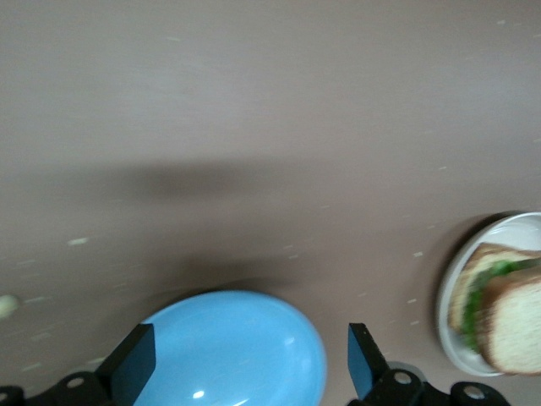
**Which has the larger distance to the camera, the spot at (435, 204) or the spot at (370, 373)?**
the spot at (435, 204)

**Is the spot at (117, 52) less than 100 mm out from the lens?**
no

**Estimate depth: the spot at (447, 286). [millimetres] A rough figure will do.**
349 mm

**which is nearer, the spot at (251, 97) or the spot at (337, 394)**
the spot at (251, 97)

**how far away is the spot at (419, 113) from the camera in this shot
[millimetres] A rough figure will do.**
319 mm

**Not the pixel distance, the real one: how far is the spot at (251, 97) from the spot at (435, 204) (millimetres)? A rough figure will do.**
223 mm

